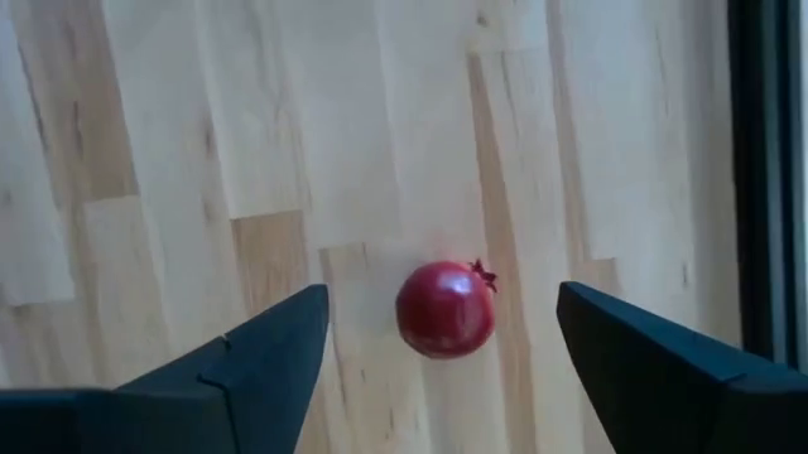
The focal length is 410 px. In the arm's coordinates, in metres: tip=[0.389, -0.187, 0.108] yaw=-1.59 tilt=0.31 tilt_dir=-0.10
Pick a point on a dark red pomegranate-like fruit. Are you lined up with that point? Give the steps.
Dark red pomegranate-like fruit: pixel (445, 304)
Going straight down, the gripper lands at: (426, 251)
Gap right in the image ≈ 0.007 m
Gap up in the image ≈ -0.022 m
Image right, in the arm's axes = (cos(yaw), sin(yaw)) = (cos(-1.59), sin(-1.59)) = (-0.019, -1.000)
Image up, in the arm's axes = (-sin(yaw), cos(yaw)) = (1.000, -0.019)
Move = gap right × image right + gap up × image up = 0.007 × (-0.019, -1.000) + (-0.022) × (1.000, -0.019) = (-0.022, -0.007) m
New position = tip + move = (0.389, -0.187) + (-0.022, -0.007) = (0.367, -0.194) m
Length of the move = √((-0.022)² + (-0.007)²) = 0.023 m
Lined up (within 0.02 m)? 0.023 ≥ 0.02, so no
